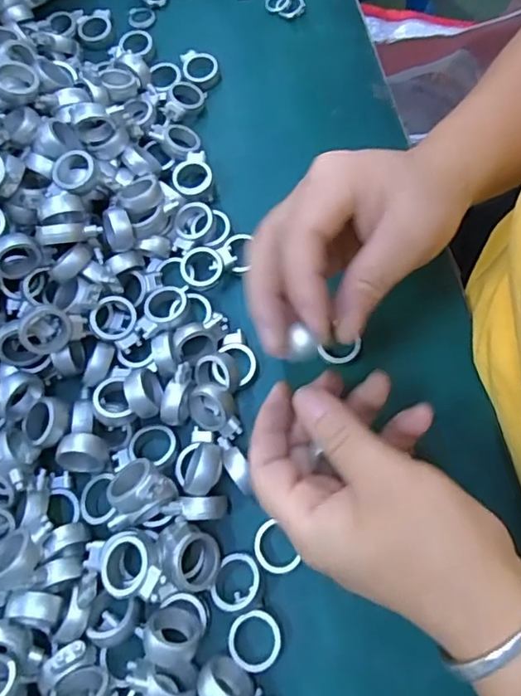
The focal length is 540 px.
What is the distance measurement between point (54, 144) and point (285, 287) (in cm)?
17.9

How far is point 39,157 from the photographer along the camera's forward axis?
1.039ft

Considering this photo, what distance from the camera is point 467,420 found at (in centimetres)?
31.6

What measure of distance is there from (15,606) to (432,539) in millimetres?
199

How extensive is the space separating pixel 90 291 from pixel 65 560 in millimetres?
136

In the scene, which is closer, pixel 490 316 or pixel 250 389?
pixel 490 316

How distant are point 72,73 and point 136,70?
4.2 cm

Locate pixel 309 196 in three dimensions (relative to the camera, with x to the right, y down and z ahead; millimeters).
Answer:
(21, -65, 219)

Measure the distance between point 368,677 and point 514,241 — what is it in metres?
0.222

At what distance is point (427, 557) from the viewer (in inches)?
7.97

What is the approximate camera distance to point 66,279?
317 millimetres

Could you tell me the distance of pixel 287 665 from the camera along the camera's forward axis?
29.3 centimetres

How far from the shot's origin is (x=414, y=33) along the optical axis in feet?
1.454

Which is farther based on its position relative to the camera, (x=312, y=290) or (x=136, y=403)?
(x=136, y=403)

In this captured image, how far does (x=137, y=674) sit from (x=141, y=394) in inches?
4.97

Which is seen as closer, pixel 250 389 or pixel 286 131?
pixel 250 389

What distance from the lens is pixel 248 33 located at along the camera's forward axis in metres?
0.383

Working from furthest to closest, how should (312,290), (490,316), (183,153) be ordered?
(183,153), (490,316), (312,290)

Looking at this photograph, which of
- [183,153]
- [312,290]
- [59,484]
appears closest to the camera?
[312,290]

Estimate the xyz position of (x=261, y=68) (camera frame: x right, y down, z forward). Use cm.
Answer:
(0.1, -21.0, 37.5)

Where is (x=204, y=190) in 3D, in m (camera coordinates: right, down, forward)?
(-0.035, -0.104, 0.338)

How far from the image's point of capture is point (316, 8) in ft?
1.241

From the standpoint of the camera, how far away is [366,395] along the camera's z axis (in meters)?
0.259
